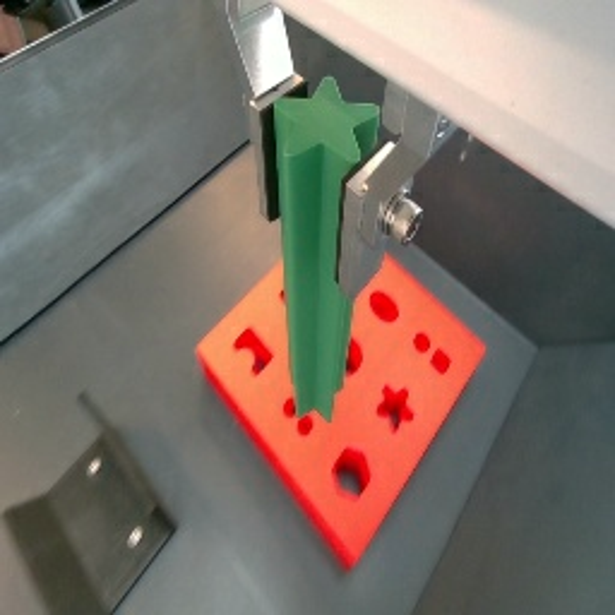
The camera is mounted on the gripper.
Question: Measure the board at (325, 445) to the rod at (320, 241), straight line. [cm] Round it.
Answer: ~26 cm.

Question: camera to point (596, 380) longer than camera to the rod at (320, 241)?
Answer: Yep.

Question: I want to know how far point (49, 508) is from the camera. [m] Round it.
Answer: ~0.38 m.

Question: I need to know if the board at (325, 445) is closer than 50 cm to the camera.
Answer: Yep.

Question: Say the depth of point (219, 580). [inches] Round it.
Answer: ~14 in.

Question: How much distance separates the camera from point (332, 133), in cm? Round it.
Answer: ~12 cm.

